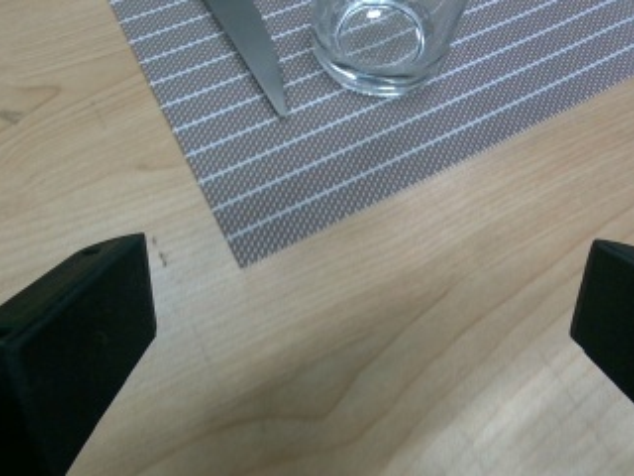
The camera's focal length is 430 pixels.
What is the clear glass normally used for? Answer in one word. Drinking
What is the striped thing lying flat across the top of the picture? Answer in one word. Placemat
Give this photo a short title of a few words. Table setting seen from a gripper
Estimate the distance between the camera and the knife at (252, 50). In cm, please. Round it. 18
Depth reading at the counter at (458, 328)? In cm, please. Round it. 15
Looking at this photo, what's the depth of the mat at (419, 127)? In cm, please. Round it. 17
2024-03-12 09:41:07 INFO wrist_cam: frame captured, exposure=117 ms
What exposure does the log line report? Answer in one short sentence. The log reports an exposure of 117 ms.
